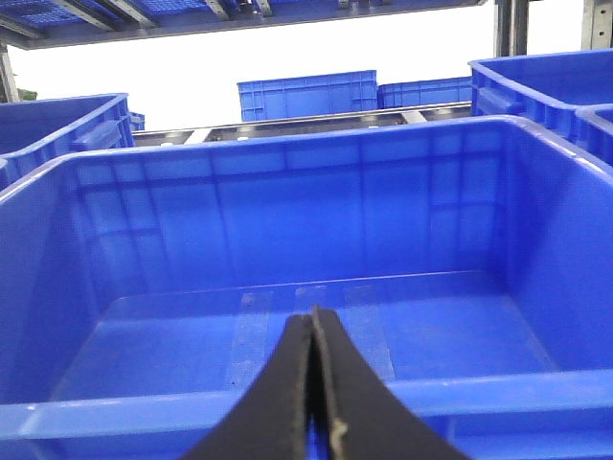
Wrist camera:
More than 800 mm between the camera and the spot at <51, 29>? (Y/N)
Y
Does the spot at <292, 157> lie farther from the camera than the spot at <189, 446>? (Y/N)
Y
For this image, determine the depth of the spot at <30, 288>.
about 369 mm
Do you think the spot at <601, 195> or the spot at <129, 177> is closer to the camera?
the spot at <601, 195>
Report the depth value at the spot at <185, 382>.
about 390 mm
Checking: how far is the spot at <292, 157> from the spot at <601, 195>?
about 244 mm
